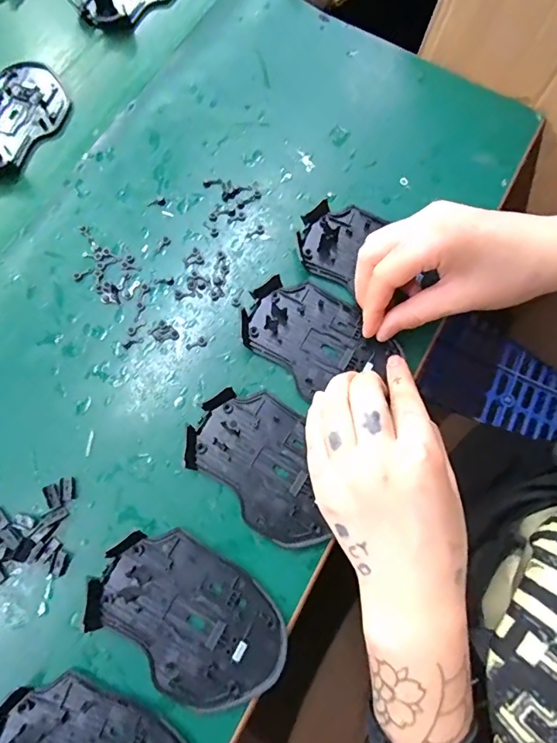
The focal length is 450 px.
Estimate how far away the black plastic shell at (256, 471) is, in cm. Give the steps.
Opposite edges: (203, 418), (331, 535)
Physical size ~ 11.0 cm
Size in pixels = sqrt((331 - 203)**2 + (535 - 418)**2) = 173 px
Depth = focal length * physical size / size in pixels = 450 * 11.0 / 173 = 28.6 cm
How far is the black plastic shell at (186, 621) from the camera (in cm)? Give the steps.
Opposite edges: (106, 553), (272, 685)
Physical size ~ 12.4 cm
Size in pixels = sqrt((272 - 106)**2 + (685 - 553)**2) = 212 px
Depth = focal length * physical size / size in pixels = 450 * 12.4 / 212 = 26.3 cm
